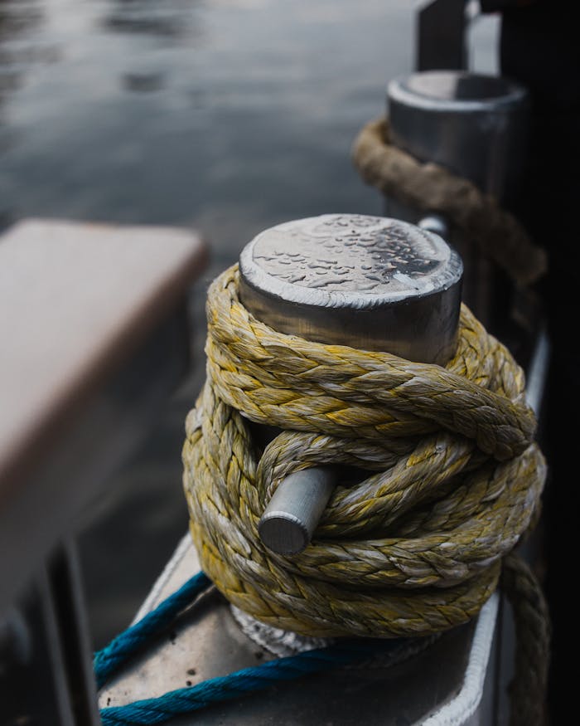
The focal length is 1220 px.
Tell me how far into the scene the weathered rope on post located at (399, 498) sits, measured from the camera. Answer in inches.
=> approximately 32.8 inches
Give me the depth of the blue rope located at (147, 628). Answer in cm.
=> approximately 94.9 centimetres
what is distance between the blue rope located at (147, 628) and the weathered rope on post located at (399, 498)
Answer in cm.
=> approximately 24.6 centimetres
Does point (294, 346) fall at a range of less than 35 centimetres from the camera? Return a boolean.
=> false
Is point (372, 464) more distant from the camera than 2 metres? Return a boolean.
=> false
